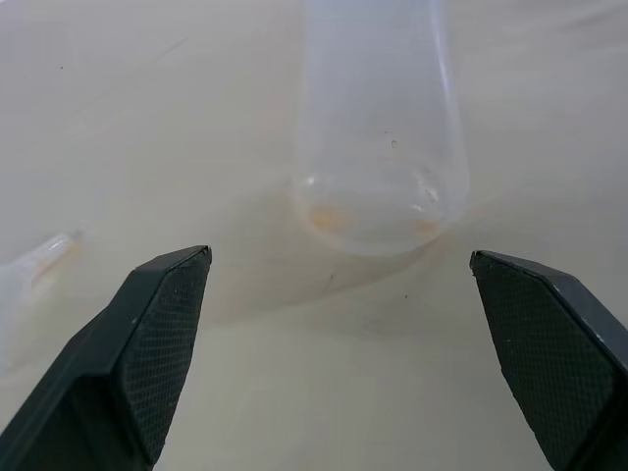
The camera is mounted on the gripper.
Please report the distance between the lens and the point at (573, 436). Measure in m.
0.064

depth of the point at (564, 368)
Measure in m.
0.066

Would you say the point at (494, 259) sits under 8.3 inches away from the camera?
yes

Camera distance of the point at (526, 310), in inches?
3.0

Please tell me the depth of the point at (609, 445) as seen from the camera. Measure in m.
0.059

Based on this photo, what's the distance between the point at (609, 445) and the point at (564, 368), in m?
0.012

